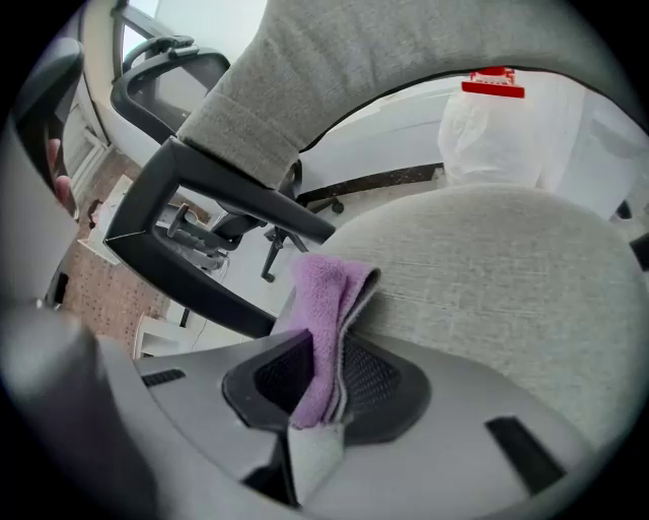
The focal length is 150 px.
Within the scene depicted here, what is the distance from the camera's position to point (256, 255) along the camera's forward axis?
3.679ft

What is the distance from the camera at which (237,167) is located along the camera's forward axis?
12.4 cm

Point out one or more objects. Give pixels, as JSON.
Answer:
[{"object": "seat", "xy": [487, 274]}]

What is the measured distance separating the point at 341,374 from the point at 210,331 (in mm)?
1639

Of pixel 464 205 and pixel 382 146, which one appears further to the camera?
pixel 382 146

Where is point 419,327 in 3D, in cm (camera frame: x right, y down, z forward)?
(6.3, 5.0, 9.1)

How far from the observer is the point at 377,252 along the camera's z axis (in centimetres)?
13.9

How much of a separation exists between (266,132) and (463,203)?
0.206 m

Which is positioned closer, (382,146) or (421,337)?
(421,337)

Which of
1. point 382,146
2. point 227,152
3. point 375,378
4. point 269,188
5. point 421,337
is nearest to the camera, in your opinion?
point 375,378

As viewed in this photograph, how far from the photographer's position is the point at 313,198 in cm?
106.4

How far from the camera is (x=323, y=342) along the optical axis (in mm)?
92

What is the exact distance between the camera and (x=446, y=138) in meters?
0.232

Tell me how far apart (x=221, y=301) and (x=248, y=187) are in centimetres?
12.2

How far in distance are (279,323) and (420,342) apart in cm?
14.2

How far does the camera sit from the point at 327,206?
87.8 cm

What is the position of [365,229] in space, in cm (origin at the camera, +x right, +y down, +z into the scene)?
(4.1, -2.9, 16.3)

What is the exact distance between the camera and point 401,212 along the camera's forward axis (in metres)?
0.148
